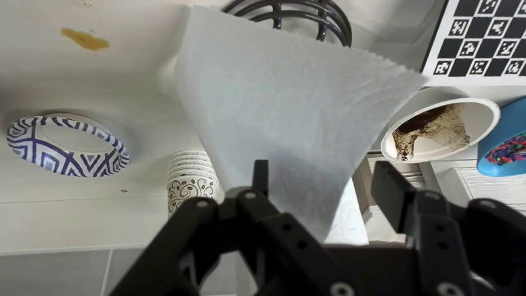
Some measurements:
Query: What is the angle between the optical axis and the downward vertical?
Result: 56°
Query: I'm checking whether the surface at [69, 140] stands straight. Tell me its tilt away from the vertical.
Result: 85°
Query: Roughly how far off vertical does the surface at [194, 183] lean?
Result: 8°
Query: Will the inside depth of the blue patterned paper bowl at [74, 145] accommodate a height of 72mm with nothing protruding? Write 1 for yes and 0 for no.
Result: 0
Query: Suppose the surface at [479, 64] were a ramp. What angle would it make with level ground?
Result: 16°
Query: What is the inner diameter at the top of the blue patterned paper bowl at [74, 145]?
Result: 138mm
